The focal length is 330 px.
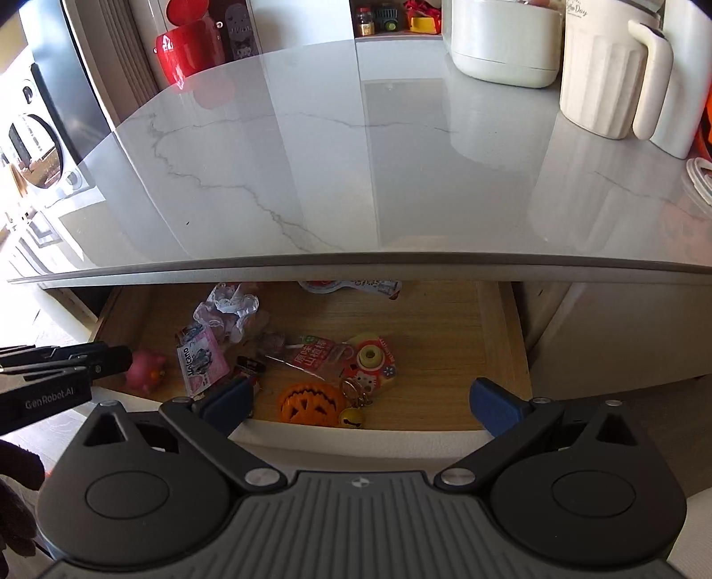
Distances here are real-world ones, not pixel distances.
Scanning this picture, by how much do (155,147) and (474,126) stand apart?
295mm

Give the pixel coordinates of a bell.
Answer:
[351,417]

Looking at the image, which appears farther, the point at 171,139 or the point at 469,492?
the point at 171,139

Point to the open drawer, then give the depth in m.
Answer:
(450,321), 0.291 m

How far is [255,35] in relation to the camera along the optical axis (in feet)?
3.513

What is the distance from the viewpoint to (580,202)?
0.492ft

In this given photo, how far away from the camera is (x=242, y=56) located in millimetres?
1262

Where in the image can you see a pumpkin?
(311, 403)

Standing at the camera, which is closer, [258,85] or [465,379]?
[465,379]

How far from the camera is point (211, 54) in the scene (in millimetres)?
911

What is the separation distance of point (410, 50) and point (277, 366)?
44.1 centimetres

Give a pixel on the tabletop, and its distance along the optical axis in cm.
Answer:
(356,156), 18.6 cm

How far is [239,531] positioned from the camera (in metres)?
0.041

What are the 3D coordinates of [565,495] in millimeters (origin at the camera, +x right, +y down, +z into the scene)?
(37, 35, 44)

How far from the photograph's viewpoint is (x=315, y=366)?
28.0cm

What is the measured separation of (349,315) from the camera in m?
0.306

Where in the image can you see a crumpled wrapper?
(227, 307)

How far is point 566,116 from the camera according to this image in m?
0.217

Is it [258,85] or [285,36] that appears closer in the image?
[258,85]

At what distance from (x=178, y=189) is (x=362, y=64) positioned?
27.7 centimetres

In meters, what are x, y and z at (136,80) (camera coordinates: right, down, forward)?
(-0.969, -0.958, 0.956)

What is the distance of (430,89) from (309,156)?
15.1 centimetres

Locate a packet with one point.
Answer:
[200, 363]
